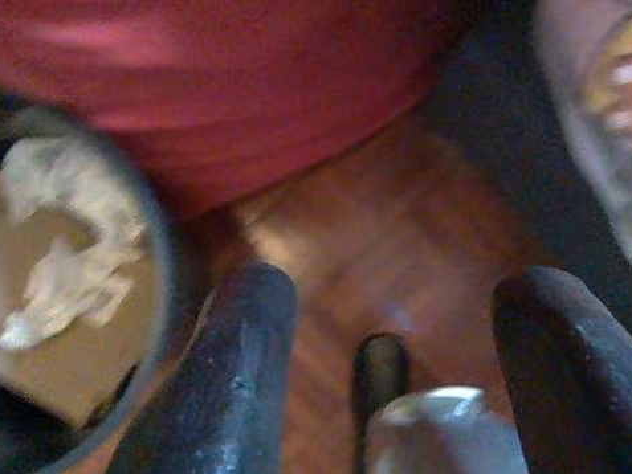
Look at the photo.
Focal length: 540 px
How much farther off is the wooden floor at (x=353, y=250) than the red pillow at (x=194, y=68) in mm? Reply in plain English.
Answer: 323mm farther.
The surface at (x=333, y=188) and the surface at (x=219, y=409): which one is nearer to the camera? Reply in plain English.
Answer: The surface at (x=219, y=409), by the look of it.
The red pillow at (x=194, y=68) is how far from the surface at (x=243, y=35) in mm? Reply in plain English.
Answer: It comes to 37mm.
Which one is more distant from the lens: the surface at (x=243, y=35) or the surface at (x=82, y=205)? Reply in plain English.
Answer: That would be the surface at (x=82, y=205).
